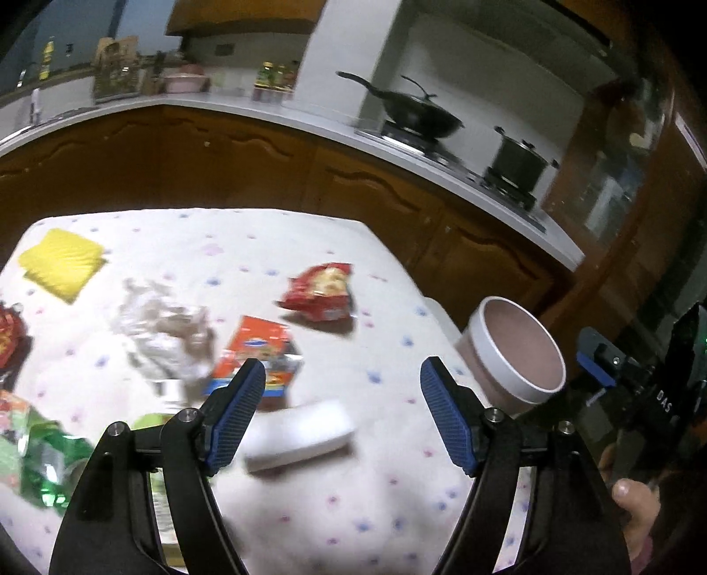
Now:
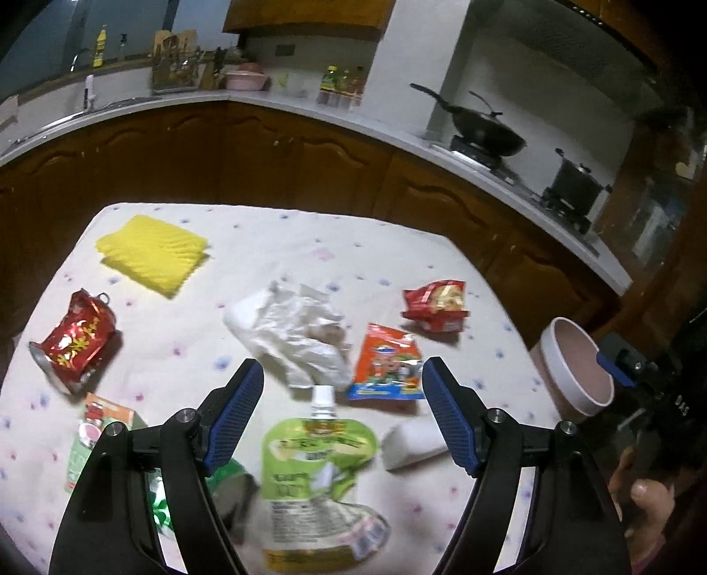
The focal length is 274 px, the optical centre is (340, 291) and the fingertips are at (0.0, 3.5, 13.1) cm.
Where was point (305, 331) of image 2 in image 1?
[154, 325]
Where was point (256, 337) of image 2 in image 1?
[121, 333]
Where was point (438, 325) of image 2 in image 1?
[318, 314]
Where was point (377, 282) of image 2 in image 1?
[263, 273]
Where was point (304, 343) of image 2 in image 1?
[146, 336]
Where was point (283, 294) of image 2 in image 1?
[139, 291]
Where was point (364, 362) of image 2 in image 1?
[229, 356]
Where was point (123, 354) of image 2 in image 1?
[32, 357]
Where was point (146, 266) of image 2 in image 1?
[52, 276]
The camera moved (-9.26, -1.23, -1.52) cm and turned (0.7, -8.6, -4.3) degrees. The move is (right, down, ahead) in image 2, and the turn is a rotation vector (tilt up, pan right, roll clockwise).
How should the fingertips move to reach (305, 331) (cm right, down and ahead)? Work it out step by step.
In image 1: (154, 325)
Lens distortion: too large to triangulate
Estimated depth ≈ 20.3 cm
Right of the camera = (x - centre x) * depth / focal length = (305 - 340) * 20.3 / 274 = -2.6 cm
Down from the camera = (y - centre y) * depth / focal length = (331 - 291) * 20.3 / 274 = 3.0 cm
Offset = (right, down, depth) - fingertips = (-2.6, 3.0, 20.3) - (0.0, 3.5, 13.1) = (-2.6, -0.5, 7.2) cm
Would closing now pinch that exact spot? no
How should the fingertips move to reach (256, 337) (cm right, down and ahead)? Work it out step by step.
In image 1: (121, 333)
Lens distortion: too large to triangulate
Estimated depth ≈ 21.5 cm
Right of the camera ≈ -6.9 cm
Down from the camera ≈ 3.8 cm
Offset = (right, down, depth) - fingertips = (-6.9, 3.8, 21.5) - (0.0, 3.5, 13.1) = (-6.9, 0.3, 8.4) cm
Would closing now pinch that exact spot? no
